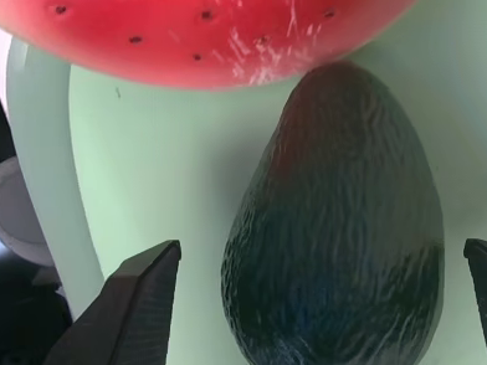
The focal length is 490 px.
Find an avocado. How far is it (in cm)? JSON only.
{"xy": [332, 272], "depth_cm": 10.1}
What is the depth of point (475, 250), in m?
0.121
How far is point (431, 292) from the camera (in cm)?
10.9
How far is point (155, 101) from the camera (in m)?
0.181
